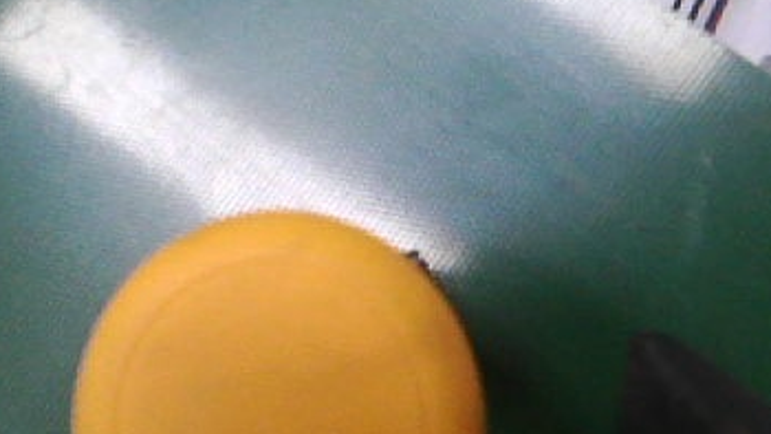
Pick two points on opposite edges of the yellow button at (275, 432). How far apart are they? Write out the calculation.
Physical size: about 4.3 cm
Opposite edges: (73, 432), (483, 432)
Size in pixels = 483 - 73 = 410 px
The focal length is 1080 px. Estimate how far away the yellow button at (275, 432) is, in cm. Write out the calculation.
Depth = focal length * physical size / size in pixels = 1080 * 4.3 / 410 = 11.3 cm
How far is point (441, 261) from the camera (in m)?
0.172
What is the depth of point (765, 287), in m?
0.166
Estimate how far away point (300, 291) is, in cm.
11.2
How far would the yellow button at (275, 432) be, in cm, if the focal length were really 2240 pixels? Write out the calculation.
Depth = focal length * physical size / size in pixels = 2240 * 4.3 / 410 = 23.5 cm
